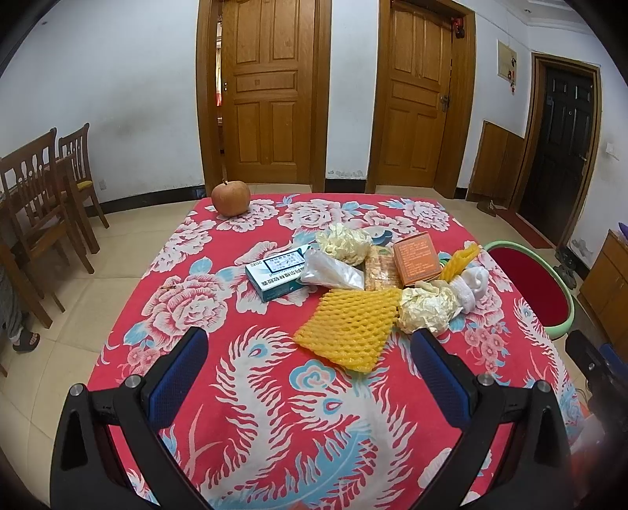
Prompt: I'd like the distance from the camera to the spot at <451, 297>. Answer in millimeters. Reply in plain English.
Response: Measured from the camera, the spot at <451, 297> is 202 millimeters away.

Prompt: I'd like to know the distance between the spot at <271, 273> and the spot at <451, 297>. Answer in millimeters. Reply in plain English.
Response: The spot at <451, 297> lies at a distance from the spot at <271, 273> of about 191 millimeters.

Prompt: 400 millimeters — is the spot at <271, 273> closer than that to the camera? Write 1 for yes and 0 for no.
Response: 1

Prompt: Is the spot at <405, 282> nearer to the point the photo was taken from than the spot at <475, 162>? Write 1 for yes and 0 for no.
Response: 1

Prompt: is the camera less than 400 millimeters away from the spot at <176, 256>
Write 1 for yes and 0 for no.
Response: 1

